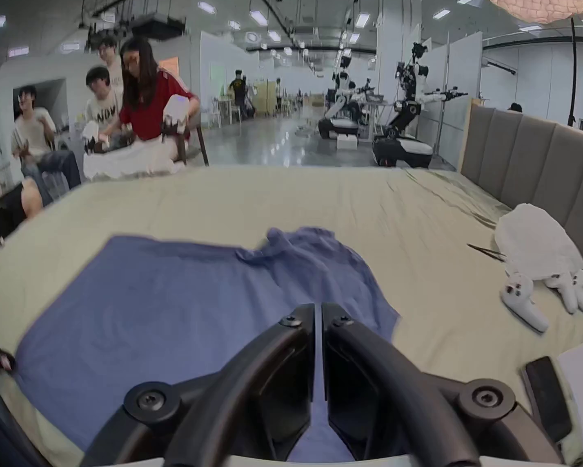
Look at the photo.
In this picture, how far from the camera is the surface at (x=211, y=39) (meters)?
The surface at (x=211, y=39) lies at roughly 4.97 metres from the camera.
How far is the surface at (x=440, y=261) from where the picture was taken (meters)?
In this image, the depth of the surface at (x=440, y=261) is roughly 0.43 metres.
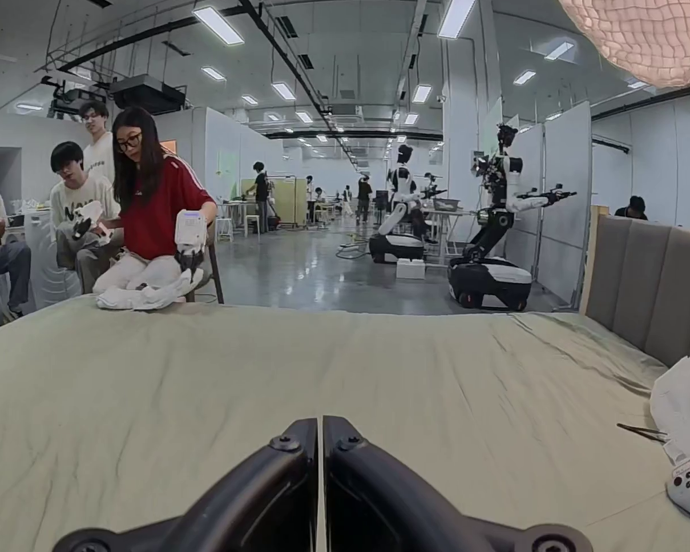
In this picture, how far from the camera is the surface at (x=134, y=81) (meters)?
The surface at (x=134, y=81) lies at roughly 4.90 metres from the camera.
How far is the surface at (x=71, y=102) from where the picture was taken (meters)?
In this image, the depth of the surface at (x=71, y=102) is roughly 4.70 metres.
